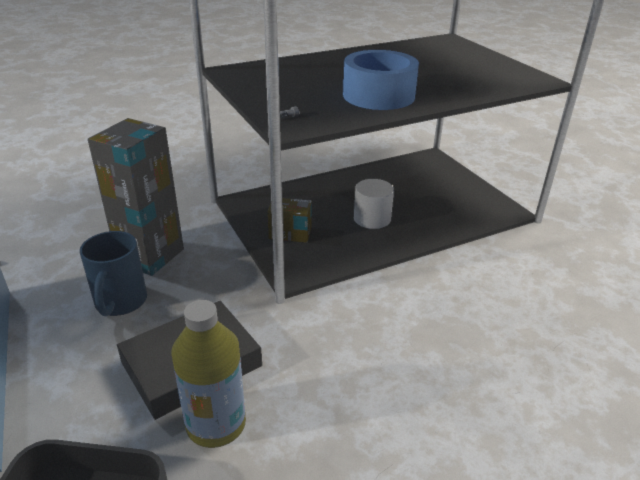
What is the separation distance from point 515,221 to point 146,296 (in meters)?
0.600

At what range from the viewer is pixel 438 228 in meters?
0.942

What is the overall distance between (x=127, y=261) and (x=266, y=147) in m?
0.521

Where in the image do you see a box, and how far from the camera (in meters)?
(139, 188), 0.767 meters

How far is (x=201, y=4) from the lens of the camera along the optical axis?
216.2 cm

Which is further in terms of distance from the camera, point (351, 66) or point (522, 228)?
point (522, 228)

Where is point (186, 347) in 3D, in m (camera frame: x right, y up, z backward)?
(-0.127, -0.102, -0.547)

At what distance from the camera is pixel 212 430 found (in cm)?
59.4

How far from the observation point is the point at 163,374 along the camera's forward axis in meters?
0.649

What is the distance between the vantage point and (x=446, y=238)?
0.920m

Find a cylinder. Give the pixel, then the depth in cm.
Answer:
(373,203), 91.0 cm

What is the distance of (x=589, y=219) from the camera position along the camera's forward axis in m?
0.987

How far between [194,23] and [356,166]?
41.3cm

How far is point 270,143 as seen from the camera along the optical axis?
660 millimetres

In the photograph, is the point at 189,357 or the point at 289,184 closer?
the point at 189,357

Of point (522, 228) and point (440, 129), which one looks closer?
point (522, 228)

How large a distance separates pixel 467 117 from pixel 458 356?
76.6cm

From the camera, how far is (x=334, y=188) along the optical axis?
1.043 metres

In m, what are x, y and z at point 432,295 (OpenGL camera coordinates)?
(0.160, -0.079, -0.818)
